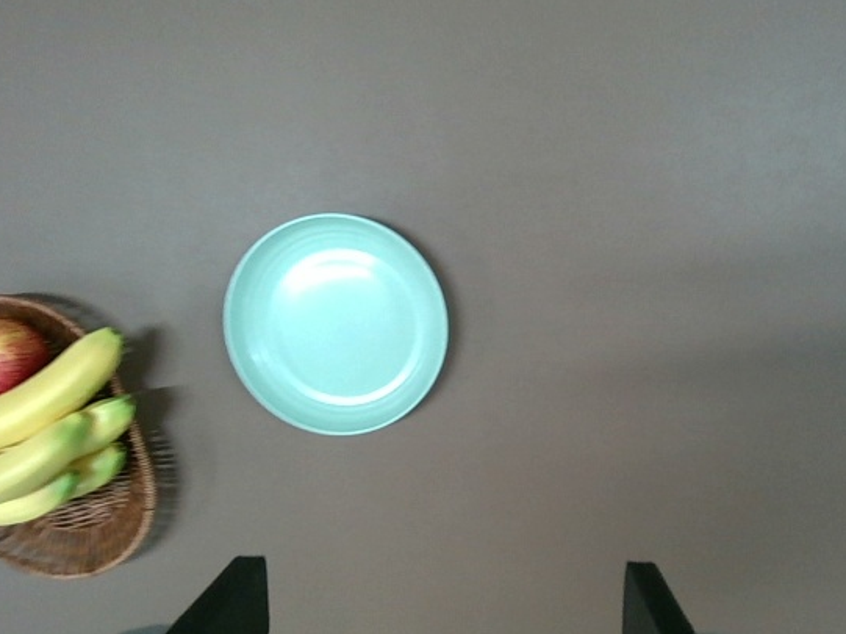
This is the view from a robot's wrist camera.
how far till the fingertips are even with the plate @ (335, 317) 40.0 centimeters
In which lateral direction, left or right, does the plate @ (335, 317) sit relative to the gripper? left
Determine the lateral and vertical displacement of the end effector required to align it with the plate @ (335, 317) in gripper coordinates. left 12.8 centimeters; up 7.3 centimeters
